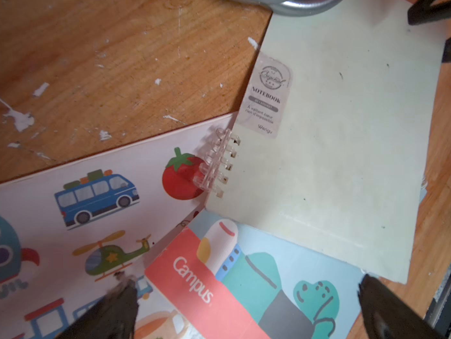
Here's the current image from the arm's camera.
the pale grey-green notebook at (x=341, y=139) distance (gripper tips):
15 cm
